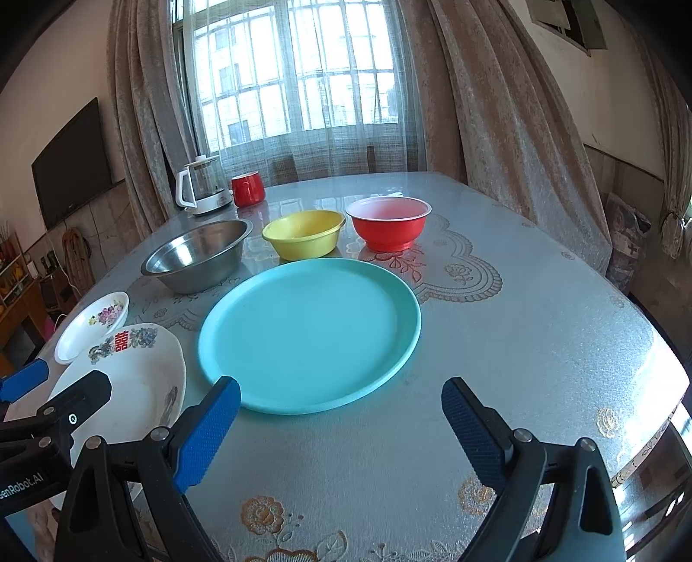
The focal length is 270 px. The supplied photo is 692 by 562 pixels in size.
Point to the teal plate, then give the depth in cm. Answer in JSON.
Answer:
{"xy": [309, 333], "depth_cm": 23.3}

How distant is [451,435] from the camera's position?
0.142 m

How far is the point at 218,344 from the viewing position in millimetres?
226

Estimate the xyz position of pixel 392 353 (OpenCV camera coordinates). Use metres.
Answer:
(0.040, 0.040, 0.199)

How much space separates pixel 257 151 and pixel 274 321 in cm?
107.6

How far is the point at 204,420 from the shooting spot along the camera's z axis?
0.251 ft

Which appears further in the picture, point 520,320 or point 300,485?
point 520,320

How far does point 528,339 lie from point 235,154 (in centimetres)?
124.9

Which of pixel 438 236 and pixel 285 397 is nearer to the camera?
pixel 285 397

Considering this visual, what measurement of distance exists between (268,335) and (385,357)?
106 mm

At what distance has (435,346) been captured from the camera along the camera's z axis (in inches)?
8.07

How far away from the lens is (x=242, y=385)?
18.9cm

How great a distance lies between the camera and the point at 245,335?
0.236 m

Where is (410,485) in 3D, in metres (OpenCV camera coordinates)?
(0.040, 0.104, 0.121)

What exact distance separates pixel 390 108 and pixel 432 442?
123.2 cm

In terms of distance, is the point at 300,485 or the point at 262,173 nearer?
the point at 300,485

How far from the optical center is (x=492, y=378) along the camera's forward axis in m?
0.170

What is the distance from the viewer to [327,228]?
382mm
